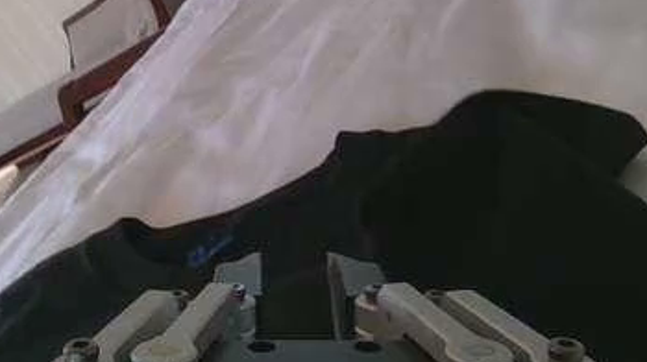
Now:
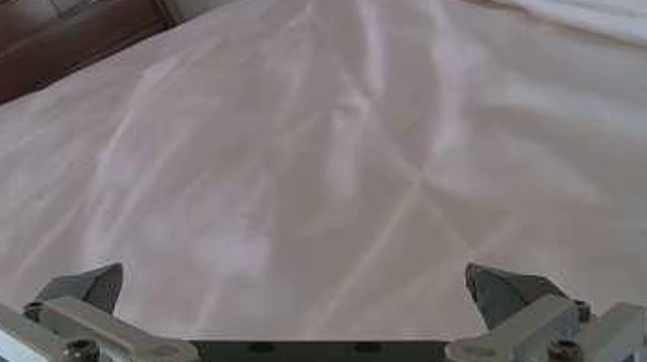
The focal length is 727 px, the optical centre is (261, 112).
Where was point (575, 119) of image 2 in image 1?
out of view
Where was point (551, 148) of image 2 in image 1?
out of view
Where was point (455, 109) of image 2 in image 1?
out of view
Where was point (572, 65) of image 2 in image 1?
out of view
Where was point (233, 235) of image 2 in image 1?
out of view
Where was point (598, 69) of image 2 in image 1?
out of view
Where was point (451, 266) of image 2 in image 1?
out of view
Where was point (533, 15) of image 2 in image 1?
out of view
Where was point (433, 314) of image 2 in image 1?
out of view
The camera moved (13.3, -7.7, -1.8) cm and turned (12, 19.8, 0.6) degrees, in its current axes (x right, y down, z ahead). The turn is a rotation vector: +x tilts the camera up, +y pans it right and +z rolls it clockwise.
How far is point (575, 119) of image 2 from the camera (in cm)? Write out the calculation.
Same point in image 1: out of view, so can't triangulate
Estimated depth ≈ 36.5 cm
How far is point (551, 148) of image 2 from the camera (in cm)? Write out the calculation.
Same point in image 1: out of view, so can't triangulate
Estimated depth ≈ 35.0 cm
